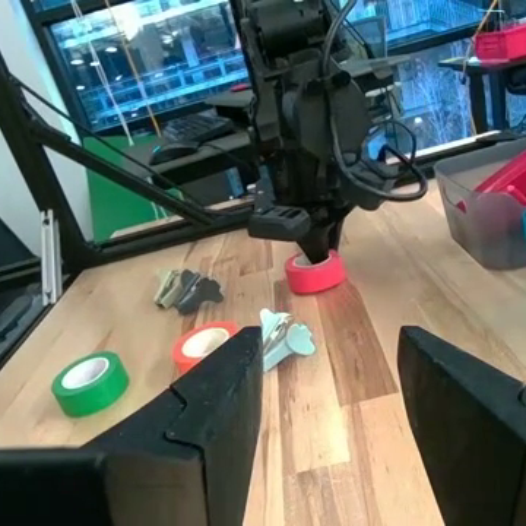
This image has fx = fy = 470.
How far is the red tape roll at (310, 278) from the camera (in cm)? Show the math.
True size ~ 6.1 cm
Opposite edges: (287, 276), (344, 269)
Size in pixels = sqrt((344 - 287)**2 + (276 - 269)**2) = 57 px
Distance from the camera = focal length * true size / size in pixels = 470 * 6.1 / 57 = 50.3 cm
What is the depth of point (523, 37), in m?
2.180
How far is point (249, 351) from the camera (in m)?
0.090
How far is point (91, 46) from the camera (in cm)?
344.5
